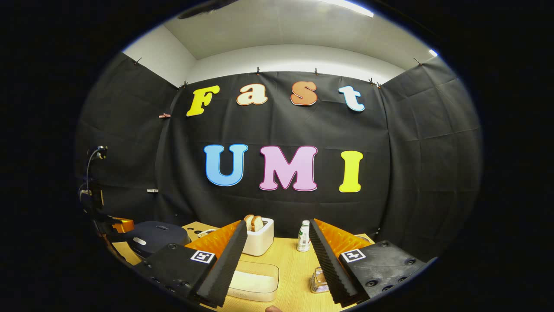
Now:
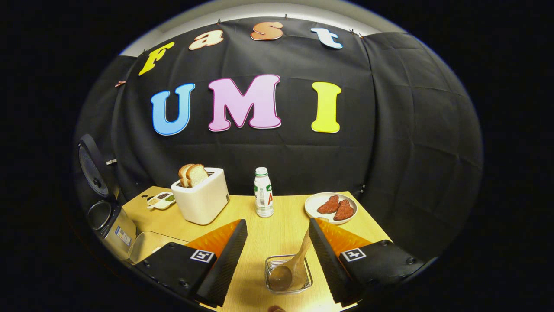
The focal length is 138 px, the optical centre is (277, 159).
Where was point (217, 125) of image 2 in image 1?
[266, 185]
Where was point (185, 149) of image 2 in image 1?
[235, 199]
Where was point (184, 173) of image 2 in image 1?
[249, 221]
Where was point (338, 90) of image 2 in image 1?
[361, 156]
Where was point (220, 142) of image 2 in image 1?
[268, 198]
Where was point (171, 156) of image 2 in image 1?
[219, 201]
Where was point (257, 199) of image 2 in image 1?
[300, 240]
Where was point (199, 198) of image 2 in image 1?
[261, 239]
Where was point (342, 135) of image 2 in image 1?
[362, 193]
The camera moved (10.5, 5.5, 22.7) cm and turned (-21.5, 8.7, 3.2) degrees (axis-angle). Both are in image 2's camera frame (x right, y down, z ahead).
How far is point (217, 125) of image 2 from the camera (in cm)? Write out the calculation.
Same point in image 1: (266, 185)
Lens distortion: too large to triangulate
Depth by eye ≈ 62.7 cm
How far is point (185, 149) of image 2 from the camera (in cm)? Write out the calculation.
Same point in image 1: (235, 199)
Lens distortion: too large to triangulate
Depth by eye ≈ 62.8 cm
